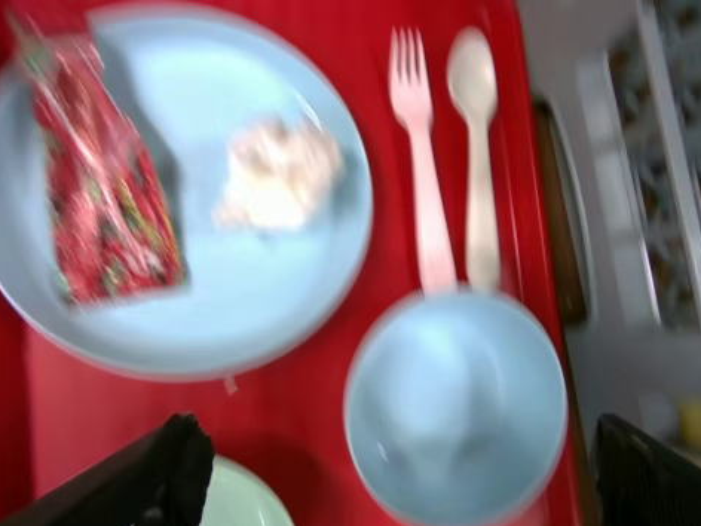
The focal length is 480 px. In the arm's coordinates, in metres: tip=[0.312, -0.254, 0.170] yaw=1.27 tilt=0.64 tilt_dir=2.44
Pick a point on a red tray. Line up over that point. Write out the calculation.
Red tray: at (60, 410)
Spot straight below the gripper: (309, 367)
Gap right in the picture ≈ -0.118 m
Gap up in the picture ≈ -0.020 m
Picture right, in the arm's axes = (cos(yaw), sin(yaw)) = (cos(1.27), sin(1.27)) = (0.296, 0.955)
Picture up, in the arm's axes = (-sin(yaw), cos(yaw)) = (-0.955, 0.296)
Move = gap right × picture right + gap up × picture up = -0.118 × (0.296, 0.955) + (-0.020) × (-0.955, 0.296) = (-0.016, -0.119) m
Target = tip + move = (0.312, -0.254) + (-0.016, -0.119) = (0.296, -0.373) m
Length of the move = √((-0.016)² + (-0.119)²) = 0.120 m
Lined up before moving (within 0.02 m)? 0.120 ≥ 0.02, so no
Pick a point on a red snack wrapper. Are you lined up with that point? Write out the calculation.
Red snack wrapper: at (112, 229)
Spot straight below the gripper: (309, 367)
Gap right in the picture ≈ -0.099 m
Gap up in the picture ≈ 0.068 m
Picture right, in the arm's axes = (cos(yaw), sin(yaw)) = (cos(1.27), sin(1.27)) = (0.296, 0.955)
Picture up, in the arm's axes = (-sin(yaw), cos(yaw)) = (-0.955, 0.296)
Move = gap right × picture right + gap up × picture up = -0.099 × (0.296, 0.955) + 0.068 × (-0.955, 0.296) = (-0.094, -0.074) m
Target = tip + move = (0.312, -0.254) + (-0.094, -0.074) = (0.218, -0.328) m
Length of the move = √((-0.094)² + (-0.074)²) = 0.120 m
Lined up (within 0.02 m)? 0.120 ≥ 0.02, so no
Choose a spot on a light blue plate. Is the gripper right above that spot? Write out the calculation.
Light blue plate: at (208, 75)
Spot straight below the gripper: (309, 367)
Gap right in the picture ≈ -0.061 m
Gap up in the picture ≈ 0.157 m
Picture right, in the arm's axes = (cos(yaw), sin(yaw)) = (cos(1.27), sin(1.27)) = (0.296, 0.955)
Picture up, in the arm's axes = (-sin(yaw), cos(yaw)) = (-0.955, 0.296)
Move = gap right × picture right + gap up × picture up = -0.061 × (0.296, 0.955) + 0.157 × (-0.955, 0.296) = (-0.168, -0.012) m
Target = tip + move = (0.312, -0.254) + (-0.168, -0.012) = (0.144, -0.266) m
Length of the move = √((-0.168)² + (-0.012)²) = 0.168 m
Lined up (within 0.02 m)? 0.168 ≥ 0.02, so no
